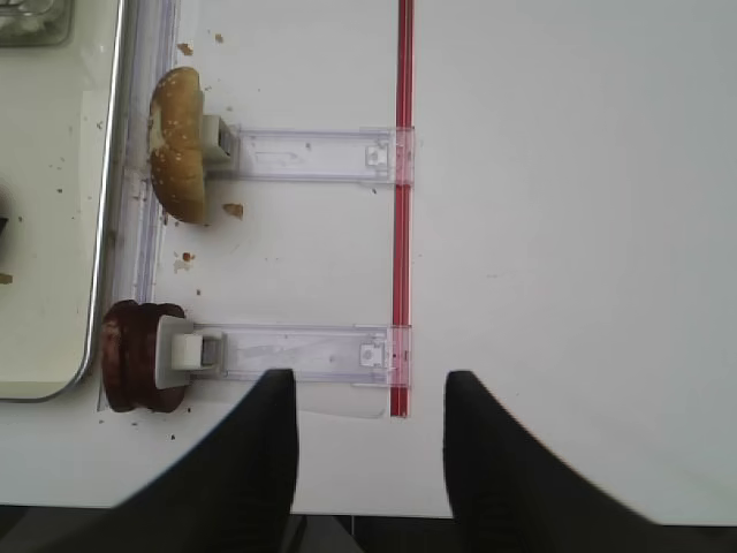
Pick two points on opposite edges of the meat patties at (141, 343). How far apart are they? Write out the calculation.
True size ≈ 5.6 cm
Edge pixels: (141, 303), (143, 407)
Size in the image = √((143 - 141)² + (407 - 303)²) = 104 px
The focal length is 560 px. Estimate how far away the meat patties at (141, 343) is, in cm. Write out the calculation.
Distance = focal length × true size / size in the image = 560 × 5.6 / 104 = 30.2 cm
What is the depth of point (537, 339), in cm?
35.6
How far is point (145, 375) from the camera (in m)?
0.30
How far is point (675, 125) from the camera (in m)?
0.38
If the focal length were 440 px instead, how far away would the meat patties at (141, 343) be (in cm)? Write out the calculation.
Distance = focal length × true size / size in the image = 440 × 5.6 / 104 = 23.7 cm
